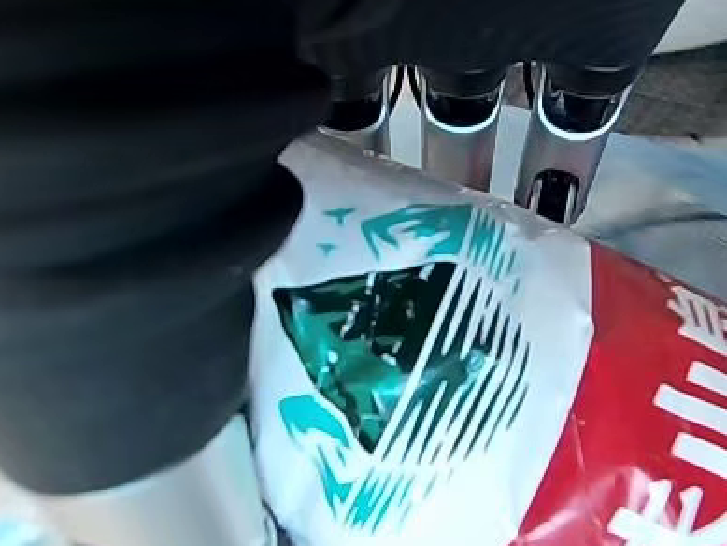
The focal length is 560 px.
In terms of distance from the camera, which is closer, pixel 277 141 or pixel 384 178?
pixel 277 141

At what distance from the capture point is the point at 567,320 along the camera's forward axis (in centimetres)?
9.0

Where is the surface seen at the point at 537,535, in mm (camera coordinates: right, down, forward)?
(26, 39, 83)

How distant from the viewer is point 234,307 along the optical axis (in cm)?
7.1

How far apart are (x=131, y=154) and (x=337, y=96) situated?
0.071 m

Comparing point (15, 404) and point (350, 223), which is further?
point (350, 223)

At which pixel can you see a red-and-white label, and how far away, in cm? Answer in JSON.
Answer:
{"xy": [640, 483], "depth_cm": 8.2}

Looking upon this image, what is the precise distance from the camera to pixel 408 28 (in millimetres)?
65

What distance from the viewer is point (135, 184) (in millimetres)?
52

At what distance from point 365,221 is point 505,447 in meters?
0.042

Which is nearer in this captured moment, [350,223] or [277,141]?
[277,141]

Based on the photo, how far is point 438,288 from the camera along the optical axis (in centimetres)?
9.1

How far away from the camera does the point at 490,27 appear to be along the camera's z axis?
65 millimetres

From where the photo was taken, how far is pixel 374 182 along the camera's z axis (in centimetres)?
9.8

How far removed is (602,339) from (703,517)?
0.029 metres

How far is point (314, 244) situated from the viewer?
92 millimetres

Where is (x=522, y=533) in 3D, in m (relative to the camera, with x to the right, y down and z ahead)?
(0.024, 0.039, 0.084)

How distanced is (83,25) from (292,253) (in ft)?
0.166
